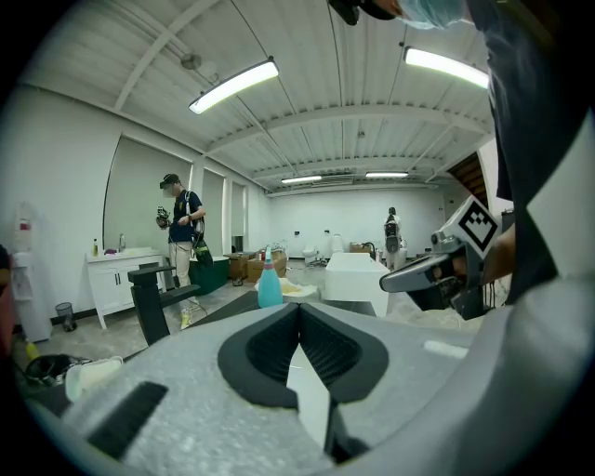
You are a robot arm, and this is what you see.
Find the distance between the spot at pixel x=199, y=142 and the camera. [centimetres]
approximately 216.0 cm
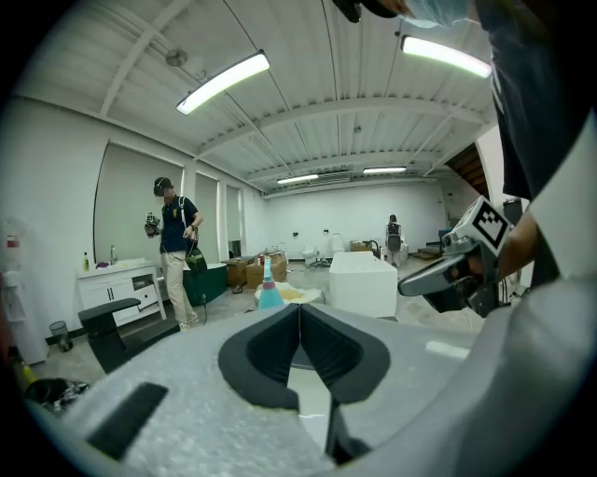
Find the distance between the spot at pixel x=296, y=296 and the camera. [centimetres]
approximately 178.7 cm
